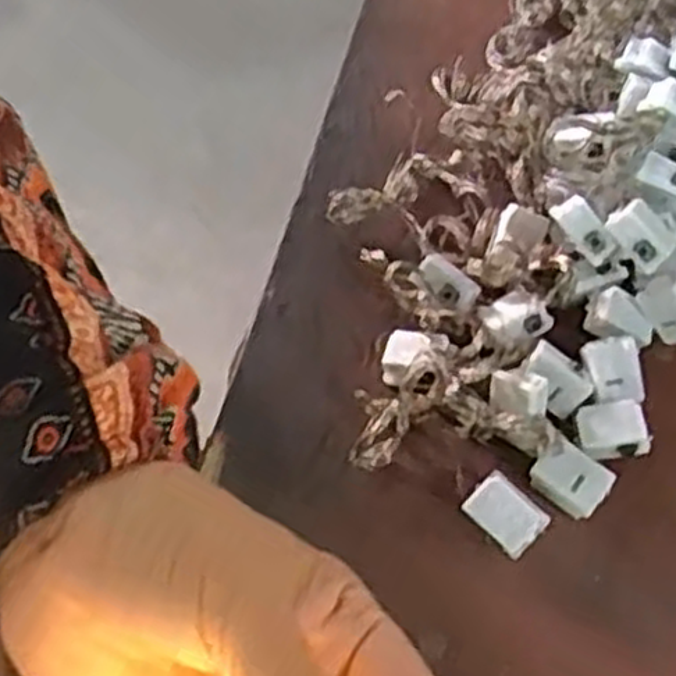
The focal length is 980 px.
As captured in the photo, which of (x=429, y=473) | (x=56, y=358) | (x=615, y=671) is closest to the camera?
(x=56, y=358)

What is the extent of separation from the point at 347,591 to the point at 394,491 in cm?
10.6

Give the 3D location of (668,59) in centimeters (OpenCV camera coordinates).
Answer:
(14.3, -12.0, 41.2)

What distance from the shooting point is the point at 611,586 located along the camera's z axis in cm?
34.9

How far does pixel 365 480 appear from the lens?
0.38 metres

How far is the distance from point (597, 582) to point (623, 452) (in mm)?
53

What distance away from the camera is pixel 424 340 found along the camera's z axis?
0.39 m

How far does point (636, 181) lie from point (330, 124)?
0.15m

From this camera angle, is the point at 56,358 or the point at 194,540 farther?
the point at 56,358

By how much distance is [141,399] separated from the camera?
26.9 cm

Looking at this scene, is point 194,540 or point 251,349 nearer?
point 194,540

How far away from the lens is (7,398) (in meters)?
0.27

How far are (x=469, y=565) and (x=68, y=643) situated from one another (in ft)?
0.51

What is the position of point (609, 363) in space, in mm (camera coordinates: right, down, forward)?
(108, 10, 385)

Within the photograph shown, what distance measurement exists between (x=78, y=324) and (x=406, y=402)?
0.427ft

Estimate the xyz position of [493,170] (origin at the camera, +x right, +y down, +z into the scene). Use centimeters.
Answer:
(7.1, -7.7, 44.0)

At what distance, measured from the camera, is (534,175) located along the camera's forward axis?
422 millimetres

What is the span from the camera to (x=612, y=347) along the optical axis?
388 millimetres

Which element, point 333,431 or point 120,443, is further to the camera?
point 333,431

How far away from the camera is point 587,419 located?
37.7 cm

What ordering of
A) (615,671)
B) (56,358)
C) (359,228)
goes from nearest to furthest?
(56,358), (615,671), (359,228)

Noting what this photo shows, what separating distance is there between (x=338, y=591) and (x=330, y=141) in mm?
263

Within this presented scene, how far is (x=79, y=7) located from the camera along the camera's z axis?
153.4 centimetres
